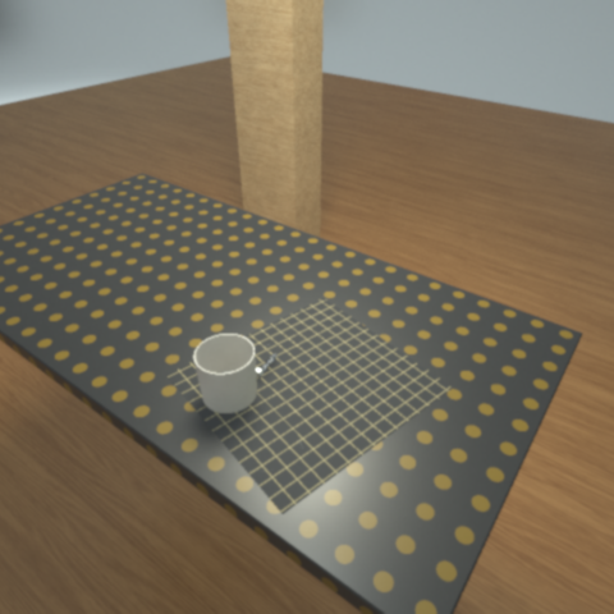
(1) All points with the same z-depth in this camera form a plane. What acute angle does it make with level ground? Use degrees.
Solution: 53
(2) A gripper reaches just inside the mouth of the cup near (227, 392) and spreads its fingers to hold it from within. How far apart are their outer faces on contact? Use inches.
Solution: 2.9
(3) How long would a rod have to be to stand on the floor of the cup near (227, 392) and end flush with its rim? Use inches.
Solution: 2.6
